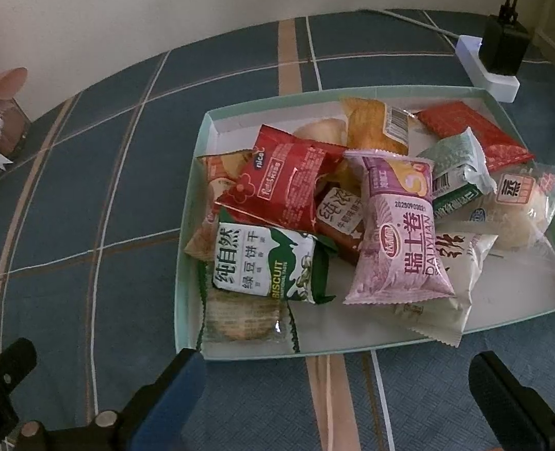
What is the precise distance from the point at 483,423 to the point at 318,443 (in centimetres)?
11.5

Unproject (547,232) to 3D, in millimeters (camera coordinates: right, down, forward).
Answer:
(229, 0, 201)

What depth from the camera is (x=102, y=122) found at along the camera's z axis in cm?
41.2

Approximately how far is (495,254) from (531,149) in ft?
0.53

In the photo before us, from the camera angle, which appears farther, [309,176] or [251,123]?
[251,123]

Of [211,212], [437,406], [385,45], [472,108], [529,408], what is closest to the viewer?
[529,408]

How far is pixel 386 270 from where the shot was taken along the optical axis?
16.7 centimetres

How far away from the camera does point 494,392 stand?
6.6 cm

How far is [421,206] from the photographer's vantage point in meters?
0.18

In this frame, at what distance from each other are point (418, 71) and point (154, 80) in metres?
0.38

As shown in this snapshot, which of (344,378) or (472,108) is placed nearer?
(344,378)

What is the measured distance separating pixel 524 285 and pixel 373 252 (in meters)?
0.14

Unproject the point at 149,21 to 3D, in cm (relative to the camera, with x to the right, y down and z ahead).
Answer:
(-23.8, -35.5, 44.1)

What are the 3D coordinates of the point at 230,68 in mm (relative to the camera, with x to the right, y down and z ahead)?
(-72, -217, 401)

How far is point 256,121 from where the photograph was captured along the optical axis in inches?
12.65

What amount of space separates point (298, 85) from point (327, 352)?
0.29 metres

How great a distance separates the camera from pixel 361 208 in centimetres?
21.6

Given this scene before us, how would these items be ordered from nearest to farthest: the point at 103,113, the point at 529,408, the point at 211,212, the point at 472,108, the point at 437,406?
the point at 529,408, the point at 437,406, the point at 211,212, the point at 472,108, the point at 103,113

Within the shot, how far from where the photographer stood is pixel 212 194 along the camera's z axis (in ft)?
0.78

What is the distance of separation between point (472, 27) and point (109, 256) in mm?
636

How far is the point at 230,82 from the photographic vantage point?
1.247ft

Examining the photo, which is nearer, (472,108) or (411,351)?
(411,351)

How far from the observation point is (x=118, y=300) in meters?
0.25
